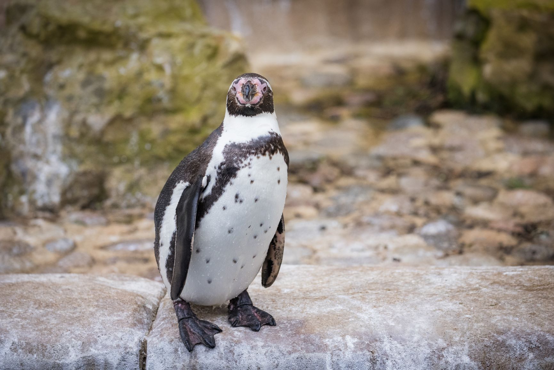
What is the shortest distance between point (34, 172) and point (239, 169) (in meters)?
2.74

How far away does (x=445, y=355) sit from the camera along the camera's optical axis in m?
2.07

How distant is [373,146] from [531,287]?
3.01 meters

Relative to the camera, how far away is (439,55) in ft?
25.6

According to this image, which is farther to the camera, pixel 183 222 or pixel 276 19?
pixel 276 19

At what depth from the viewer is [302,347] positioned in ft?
6.90

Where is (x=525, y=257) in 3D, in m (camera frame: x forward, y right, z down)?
(3.42, 1.46, 0.42)

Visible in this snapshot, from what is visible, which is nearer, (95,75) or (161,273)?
(161,273)

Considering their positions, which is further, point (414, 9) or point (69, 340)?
point (414, 9)

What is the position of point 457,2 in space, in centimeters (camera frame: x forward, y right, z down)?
(831, 258, -260)

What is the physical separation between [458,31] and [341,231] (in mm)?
3148

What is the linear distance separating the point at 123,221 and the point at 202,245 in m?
2.12

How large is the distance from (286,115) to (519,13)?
2.45 m

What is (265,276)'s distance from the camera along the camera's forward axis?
8.08ft

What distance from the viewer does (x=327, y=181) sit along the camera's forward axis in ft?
15.6

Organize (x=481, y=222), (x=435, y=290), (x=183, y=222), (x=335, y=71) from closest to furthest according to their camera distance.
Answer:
(x=183, y=222), (x=435, y=290), (x=481, y=222), (x=335, y=71)

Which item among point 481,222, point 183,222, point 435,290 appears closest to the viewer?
point 183,222

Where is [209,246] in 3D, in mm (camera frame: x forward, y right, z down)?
(2135, -249, 224)

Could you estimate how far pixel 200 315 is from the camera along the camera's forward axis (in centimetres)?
238

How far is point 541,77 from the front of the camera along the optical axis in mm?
5359

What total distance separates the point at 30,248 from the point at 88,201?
0.83 metres

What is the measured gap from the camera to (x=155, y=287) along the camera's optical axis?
107 inches

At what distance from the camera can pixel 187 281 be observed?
7.34 feet
